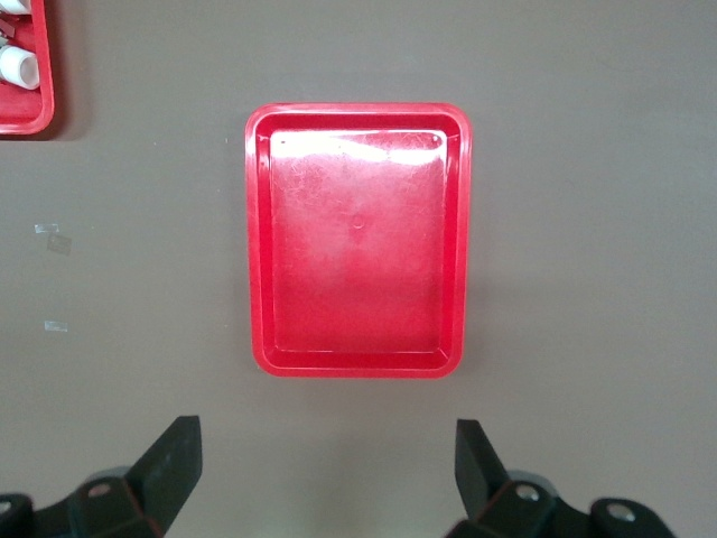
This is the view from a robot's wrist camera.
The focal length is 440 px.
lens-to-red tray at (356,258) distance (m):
0.555
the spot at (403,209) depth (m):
0.544
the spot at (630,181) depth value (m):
0.534
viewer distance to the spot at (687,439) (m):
0.588
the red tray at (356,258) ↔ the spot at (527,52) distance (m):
0.321
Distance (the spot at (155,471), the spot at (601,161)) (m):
0.575
